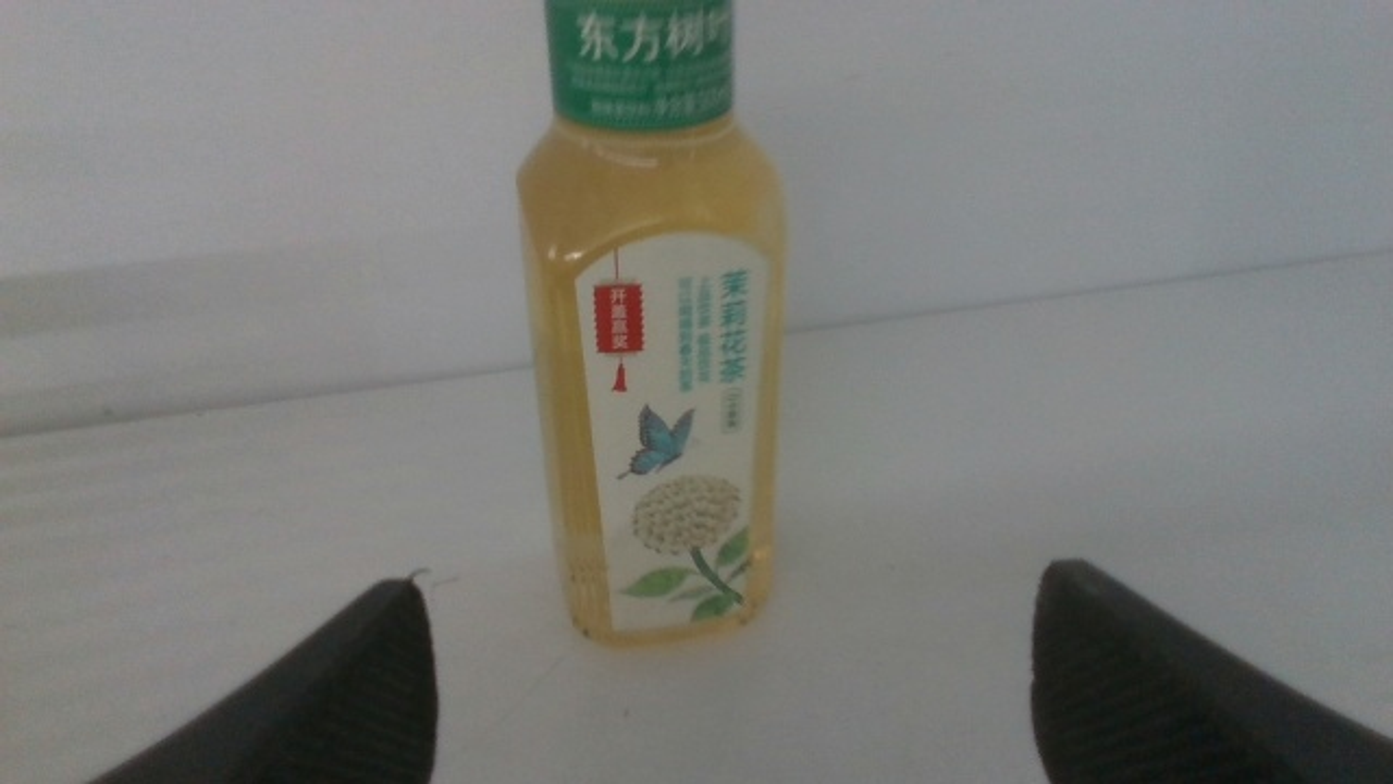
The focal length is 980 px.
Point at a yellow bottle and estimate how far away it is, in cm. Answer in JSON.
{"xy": [649, 194], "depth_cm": 20.6}
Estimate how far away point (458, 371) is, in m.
0.409
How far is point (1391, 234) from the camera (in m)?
0.490
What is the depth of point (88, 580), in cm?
30.1
